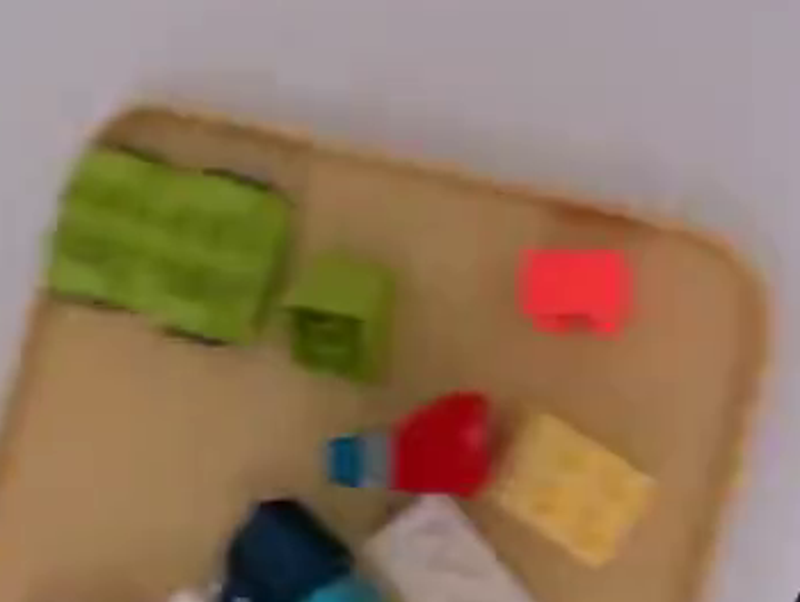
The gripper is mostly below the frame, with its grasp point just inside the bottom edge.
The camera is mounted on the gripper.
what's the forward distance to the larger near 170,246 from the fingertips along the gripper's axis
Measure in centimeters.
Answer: I'd say 22.9 centimeters.
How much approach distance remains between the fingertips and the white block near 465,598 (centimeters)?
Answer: Something like 14.3 centimeters.
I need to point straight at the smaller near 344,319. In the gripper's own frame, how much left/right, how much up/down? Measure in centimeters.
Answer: It's 0.9 centimeters left and 7.4 centimeters down.
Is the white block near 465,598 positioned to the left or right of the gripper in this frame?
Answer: Right, no doubt.
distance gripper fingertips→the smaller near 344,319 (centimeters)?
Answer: That's about 21.1 centimeters.
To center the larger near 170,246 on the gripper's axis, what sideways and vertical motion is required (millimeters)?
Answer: It's 74 millimeters left and 62 millimeters down in the gripper's frame.
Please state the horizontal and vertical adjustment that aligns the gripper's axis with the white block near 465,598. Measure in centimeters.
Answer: Move 3.0 centimeters right and 14.7 centimeters down.
